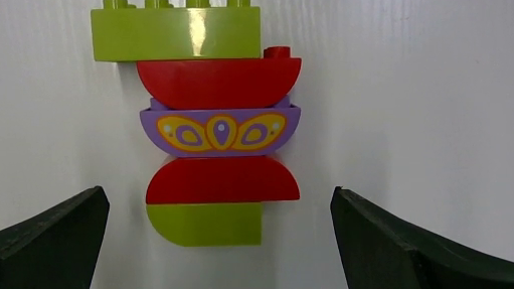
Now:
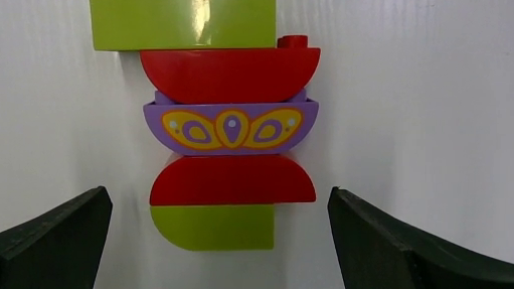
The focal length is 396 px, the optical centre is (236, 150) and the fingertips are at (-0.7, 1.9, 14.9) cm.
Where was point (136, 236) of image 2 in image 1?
[134, 233]
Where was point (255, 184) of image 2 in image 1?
[243, 183]
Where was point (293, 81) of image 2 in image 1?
[277, 88]
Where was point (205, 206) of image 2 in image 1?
[198, 204]
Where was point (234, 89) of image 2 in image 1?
[223, 96]
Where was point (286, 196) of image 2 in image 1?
[272, 195]
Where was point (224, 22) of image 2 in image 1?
[214, 35]
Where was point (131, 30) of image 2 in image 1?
[128, 43]
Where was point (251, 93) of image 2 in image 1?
[239, 99]
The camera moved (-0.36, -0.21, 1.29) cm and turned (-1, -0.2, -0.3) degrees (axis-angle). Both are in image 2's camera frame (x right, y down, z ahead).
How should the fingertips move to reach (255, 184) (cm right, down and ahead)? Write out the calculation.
Same point in image 1: (243, 183)
Lens distortion: small
Without the rotation = (243, 183) rotated by (1, 0.2, 0.3) degrees = (244, 176)
Disparity in x = 244 - 255 = -11 px
Pixels from centre = 244 - 236 = 8 px
Depth = (focal length · move right - pixels from centre · move ahead) / disparity = (396 · (-0.36) - 8 · 1.29) / (-11) = (-142.56 - 10.32) / (-11) = -152.88 / (-11) = 13.9 cm
Right of the camera = (x - centre x) · depth / focal length = (255 - 236) · 13.9 / 396 = 0.7 cm
Down from the camera = (y - centre y) · depth / focal length = (184 - 150) · 13.9 / 396 = 1.2 cm
Offset = (right, down, depth) - fingertips = (0.7, 1.2, 13.9) - (-0.7, 1.9, 14.9) = (1.4, -0.7, -1.0) cm
Is that point where the fingertips would close? maybe
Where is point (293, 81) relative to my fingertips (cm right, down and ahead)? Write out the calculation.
Same point in image 1: (277, 88)
Lens distortion: small
Without the rotation = (277, 88) rotated by (1, 0.2, 0.3) degrees = (279, 81)
Disparity in x = 279 - 293 = -14 px
Pixels from centre = 279 - 236 = 43 px
Depth = (focal length · move right - pixels from centre · move ahead) / disparity = (396 · (-0.36) - 43 · 1.29) / (-14) = (-142.56 - 55.47) / (-14) = -198.03 / (-14) = 14.1 cm
Right of the camera = (x - centre x) · depth / focal length = (293 - 236) · 14.1 / 396 = 2.0 cm
Down from the camera = (y - centre y) · depth / focal length = (81 - 150) · 14.1 / 396 = -2.5 cm
Offset = (right, down, depth) - fingertips = (2.0, -2.5, 14.1) - (-0.7, 1.9, 14.9) = (2.7, -4.4, -0.8) cm
Is that point where the fingertips would close? no
